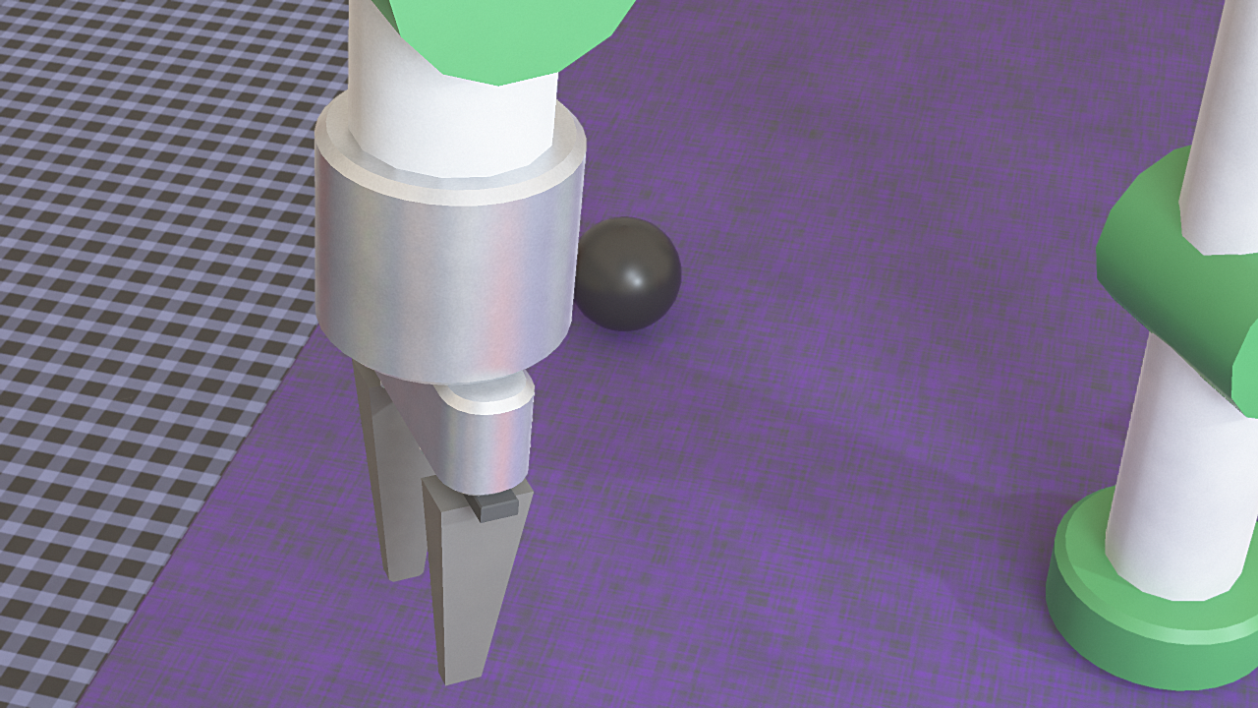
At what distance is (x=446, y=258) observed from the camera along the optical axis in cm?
53.5

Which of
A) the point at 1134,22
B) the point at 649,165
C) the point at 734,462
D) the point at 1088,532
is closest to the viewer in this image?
the point at 1088,532

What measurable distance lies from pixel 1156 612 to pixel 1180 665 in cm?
2.3

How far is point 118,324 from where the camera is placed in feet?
7.296

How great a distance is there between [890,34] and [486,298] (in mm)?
750

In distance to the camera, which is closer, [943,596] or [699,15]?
[943,596]

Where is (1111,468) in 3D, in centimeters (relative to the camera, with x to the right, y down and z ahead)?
(22.2, 5.3, 93.7)

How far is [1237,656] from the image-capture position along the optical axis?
820 mm

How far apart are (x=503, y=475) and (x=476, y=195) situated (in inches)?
3.47

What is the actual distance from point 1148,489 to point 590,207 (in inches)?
15.59

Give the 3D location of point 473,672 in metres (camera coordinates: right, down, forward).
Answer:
(-0.049, 0.100, 0.639)

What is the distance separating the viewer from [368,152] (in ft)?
1.765

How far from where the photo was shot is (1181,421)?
0.770m

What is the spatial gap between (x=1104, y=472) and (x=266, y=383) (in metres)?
1.353

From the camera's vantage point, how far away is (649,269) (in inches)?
38.46

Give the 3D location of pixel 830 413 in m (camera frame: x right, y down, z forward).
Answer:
(0.096, 0.028, 0.965)

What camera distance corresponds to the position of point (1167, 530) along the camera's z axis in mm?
803

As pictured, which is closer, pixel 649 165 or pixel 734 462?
pixel 734 462

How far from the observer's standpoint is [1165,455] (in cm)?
78.4

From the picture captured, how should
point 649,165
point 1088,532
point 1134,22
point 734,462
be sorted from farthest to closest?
point 1134,22 → point 649,165 → point 734,462 → point 1088,532

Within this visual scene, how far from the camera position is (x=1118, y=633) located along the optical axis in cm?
81.9

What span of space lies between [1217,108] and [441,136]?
1.011ft
